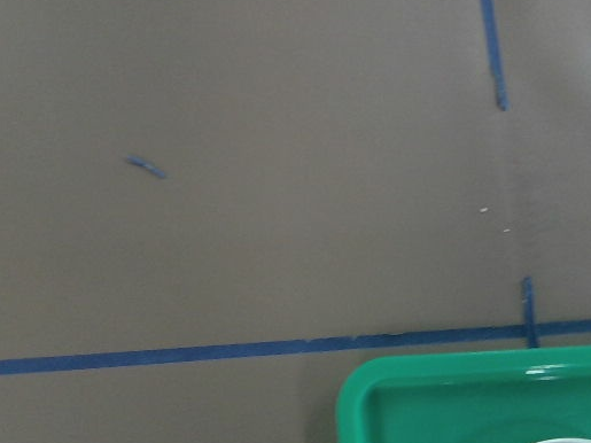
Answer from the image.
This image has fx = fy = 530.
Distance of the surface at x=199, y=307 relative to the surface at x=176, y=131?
Approx. 13.1 centimetres
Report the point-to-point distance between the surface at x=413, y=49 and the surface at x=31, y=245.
Approx. 32.4 centimetres
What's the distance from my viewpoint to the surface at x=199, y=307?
Approx. 38.4 centimetres
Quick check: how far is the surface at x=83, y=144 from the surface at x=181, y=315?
Approx. 14.5 centimetres
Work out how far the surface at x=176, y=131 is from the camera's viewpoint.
Approx. 39.9 centimetres
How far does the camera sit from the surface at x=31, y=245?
Approx. 37.8 centimetres
